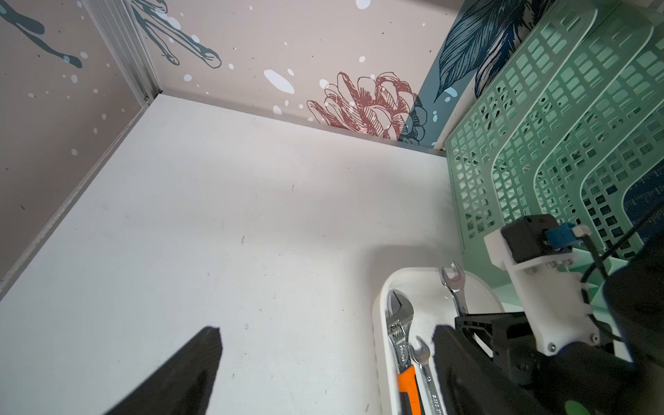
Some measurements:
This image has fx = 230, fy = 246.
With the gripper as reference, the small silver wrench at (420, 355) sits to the right.
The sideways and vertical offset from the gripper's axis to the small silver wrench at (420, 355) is 0.123m right and 0.220m down.
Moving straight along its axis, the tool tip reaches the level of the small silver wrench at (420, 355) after 0.127m.
